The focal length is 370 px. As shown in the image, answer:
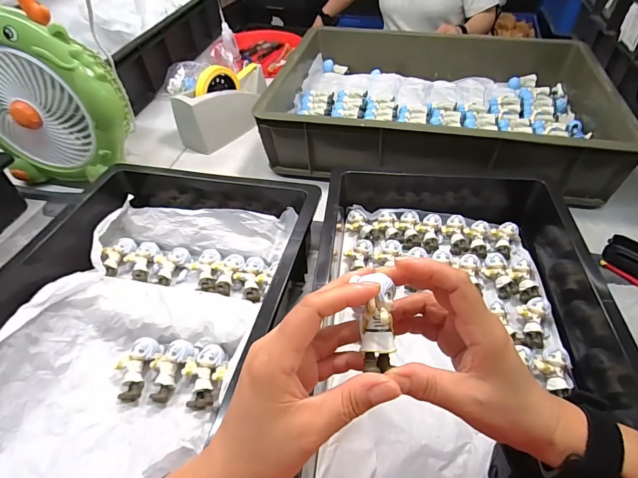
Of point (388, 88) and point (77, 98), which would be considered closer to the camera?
point (77, 98)

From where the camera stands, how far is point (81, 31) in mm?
956

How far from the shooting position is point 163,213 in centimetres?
52.0

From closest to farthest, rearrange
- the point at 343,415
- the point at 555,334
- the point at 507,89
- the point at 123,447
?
the point at 343,415, the point at 123,447, the point at 555,334, the point at 507,89

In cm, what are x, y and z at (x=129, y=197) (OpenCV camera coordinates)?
(-24.4, -5.4, 51.6)

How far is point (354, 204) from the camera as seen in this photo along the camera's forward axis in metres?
0.544

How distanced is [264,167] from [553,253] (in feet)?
1.552

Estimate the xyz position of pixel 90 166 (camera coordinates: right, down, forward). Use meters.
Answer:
(-0.336, -0.107, 0.593)

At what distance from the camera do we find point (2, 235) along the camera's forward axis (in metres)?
0.577

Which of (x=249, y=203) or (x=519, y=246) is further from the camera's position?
(x=249, y=203)

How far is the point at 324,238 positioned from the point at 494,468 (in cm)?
27.2

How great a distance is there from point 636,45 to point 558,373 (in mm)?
612

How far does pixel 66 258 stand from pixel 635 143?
2.452ft

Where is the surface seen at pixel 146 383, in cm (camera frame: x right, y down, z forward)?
(-17.2, 14.7, 39.9)

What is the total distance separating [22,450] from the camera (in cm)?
36.7

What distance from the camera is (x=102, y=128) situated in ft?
1.832

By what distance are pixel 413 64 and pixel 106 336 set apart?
75.5cm

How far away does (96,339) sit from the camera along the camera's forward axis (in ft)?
1.429

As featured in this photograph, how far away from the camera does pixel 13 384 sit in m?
0.393

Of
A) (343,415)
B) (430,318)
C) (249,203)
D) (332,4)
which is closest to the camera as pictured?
(343,415)

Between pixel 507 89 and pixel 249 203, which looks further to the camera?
pixel 507 89

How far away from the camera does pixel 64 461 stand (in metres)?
0.354

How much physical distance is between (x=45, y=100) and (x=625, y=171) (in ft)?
2.659
